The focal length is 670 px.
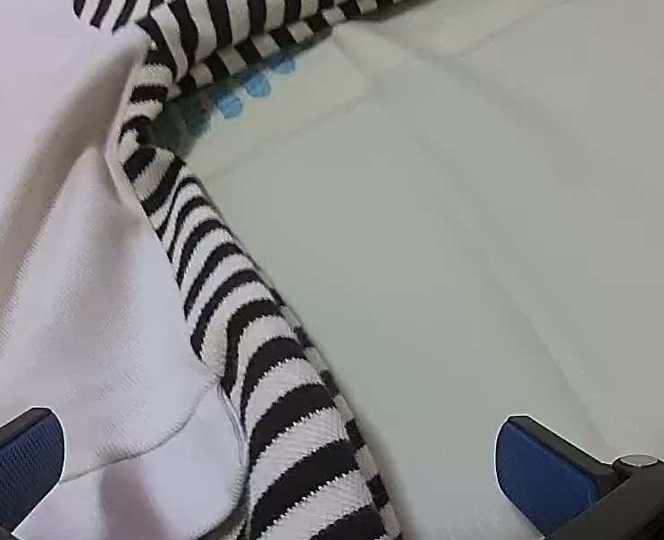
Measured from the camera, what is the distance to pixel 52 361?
204 millimetres

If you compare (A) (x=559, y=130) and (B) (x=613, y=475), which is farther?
(A) (x=559, y=130)

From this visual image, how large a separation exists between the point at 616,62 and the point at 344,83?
4.59 inches

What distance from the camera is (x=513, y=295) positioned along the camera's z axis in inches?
8.23

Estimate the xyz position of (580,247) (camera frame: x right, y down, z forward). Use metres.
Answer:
(0.083, -0.007, 0.214)

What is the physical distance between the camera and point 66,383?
196 mm

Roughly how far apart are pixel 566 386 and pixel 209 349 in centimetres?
10.7

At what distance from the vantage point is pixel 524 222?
222 mm

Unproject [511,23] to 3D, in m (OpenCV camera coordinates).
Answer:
(0.081, -0.108, 0.276)

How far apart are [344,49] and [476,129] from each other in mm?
75

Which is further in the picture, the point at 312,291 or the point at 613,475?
the point at 312,291

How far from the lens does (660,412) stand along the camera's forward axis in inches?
7.09

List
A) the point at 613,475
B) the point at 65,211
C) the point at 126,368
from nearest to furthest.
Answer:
1. the point at 613,475
2. the point at 126,368
3. the point at 65,211

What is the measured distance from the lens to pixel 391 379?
7.92 inches

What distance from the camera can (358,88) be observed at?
0.269m

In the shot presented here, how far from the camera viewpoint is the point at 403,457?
0.188 meters

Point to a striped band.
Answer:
(250, 324)

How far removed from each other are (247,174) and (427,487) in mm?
136
